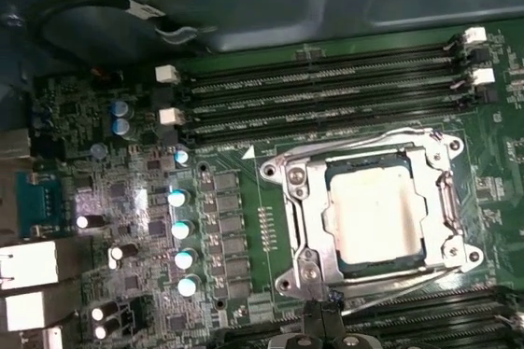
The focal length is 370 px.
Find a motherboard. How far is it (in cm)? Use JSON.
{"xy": [405, 175], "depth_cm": 17.9}
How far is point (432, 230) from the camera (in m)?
0.178
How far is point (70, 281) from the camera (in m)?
0.169
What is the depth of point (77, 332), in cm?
17.2
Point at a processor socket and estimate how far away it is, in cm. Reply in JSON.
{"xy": [372, 204], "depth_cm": 17.7}
